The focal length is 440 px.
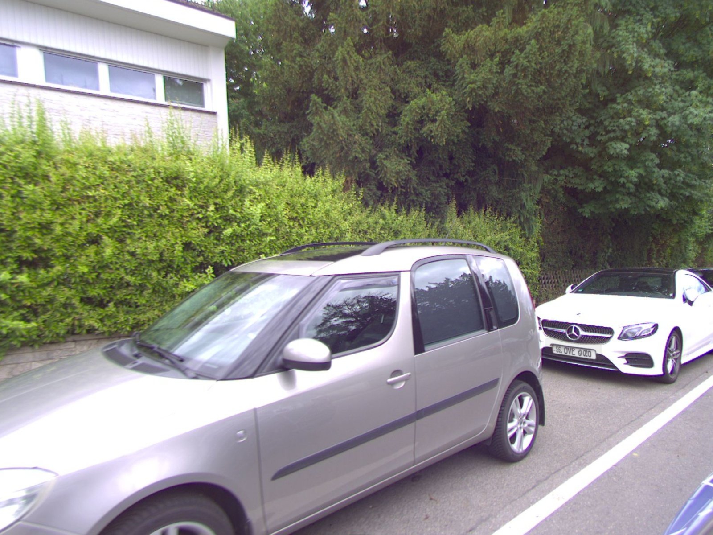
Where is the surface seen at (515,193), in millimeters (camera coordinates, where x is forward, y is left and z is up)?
(9116, -3305, 1466)

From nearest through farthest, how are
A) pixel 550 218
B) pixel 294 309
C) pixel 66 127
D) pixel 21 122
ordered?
pixel 294 309, pixel 21 122, pixel 66 127, pixel 550 218

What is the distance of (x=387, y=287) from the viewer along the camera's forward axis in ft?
9.71

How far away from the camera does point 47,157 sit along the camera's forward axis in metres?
4.44

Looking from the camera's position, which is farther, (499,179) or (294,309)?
(499,179)

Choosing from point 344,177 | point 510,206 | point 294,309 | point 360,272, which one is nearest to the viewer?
point 360,272

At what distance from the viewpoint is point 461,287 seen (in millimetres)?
3167

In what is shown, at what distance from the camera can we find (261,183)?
5910 mm

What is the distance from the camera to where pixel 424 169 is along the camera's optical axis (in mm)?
8107

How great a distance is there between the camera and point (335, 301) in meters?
4.08

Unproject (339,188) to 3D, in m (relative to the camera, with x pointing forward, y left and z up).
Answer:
(8.24, 0.31, 1.41)

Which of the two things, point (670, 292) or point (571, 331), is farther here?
point (670, 292)

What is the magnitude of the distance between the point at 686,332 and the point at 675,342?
283 millimetres

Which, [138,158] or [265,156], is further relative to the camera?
[265,156]

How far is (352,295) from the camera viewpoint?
11.1ft

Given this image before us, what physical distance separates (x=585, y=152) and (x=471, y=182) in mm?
3914

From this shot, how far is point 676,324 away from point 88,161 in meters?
7.41

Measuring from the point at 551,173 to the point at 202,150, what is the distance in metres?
7.51

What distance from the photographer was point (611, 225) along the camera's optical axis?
46.7ft

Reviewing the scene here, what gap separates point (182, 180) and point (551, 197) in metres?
8.88

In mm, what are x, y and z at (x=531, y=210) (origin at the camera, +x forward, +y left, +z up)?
(10249, -4083, 1287)

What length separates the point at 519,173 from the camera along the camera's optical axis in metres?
9.95

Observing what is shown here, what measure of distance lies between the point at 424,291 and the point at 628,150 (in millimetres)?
8976
